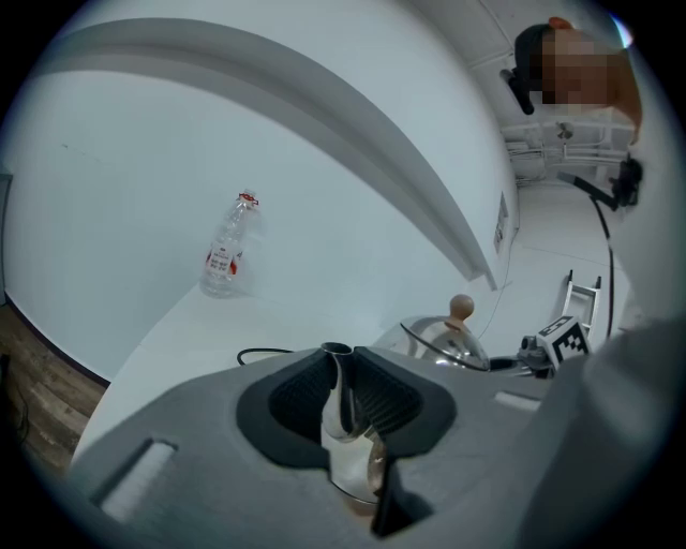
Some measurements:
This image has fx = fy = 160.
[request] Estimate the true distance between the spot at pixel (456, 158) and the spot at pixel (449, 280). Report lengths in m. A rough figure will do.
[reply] 0.84 m.
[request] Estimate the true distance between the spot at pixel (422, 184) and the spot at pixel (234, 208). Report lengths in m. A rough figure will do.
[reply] 0.78 m.
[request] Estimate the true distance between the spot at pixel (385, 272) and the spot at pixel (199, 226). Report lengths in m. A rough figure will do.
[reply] 0.75 m.
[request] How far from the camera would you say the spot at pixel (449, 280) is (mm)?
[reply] 1101 mm.
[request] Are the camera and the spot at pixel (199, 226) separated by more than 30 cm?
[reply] Yes.
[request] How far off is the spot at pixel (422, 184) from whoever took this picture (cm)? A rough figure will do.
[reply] 66 cm.
